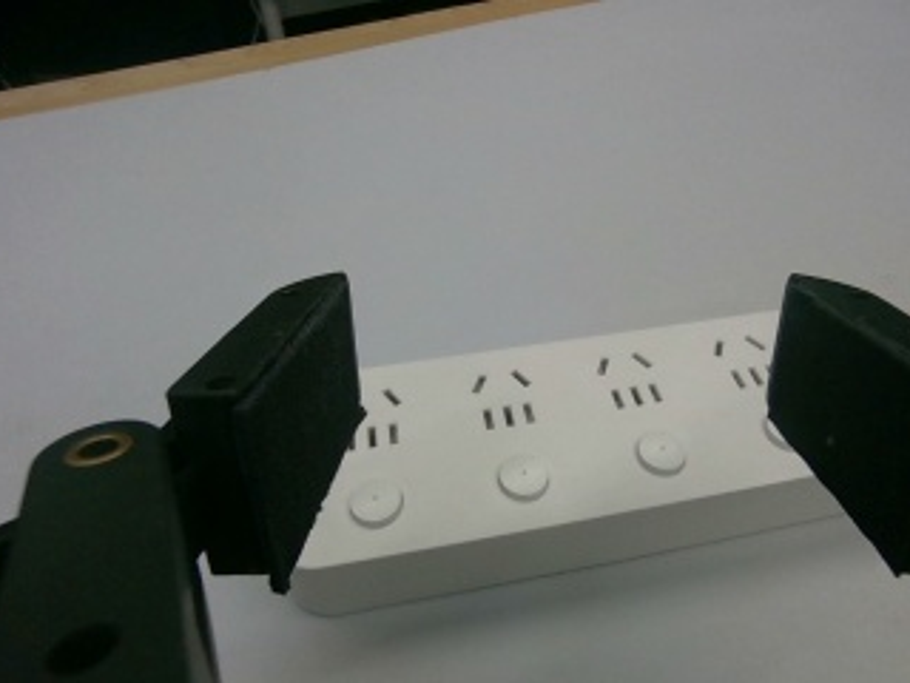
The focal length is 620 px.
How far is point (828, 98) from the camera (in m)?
0.43
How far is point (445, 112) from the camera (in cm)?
41.3
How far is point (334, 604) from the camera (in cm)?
17.7
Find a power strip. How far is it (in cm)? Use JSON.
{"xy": [547, 459], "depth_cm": 18.5}
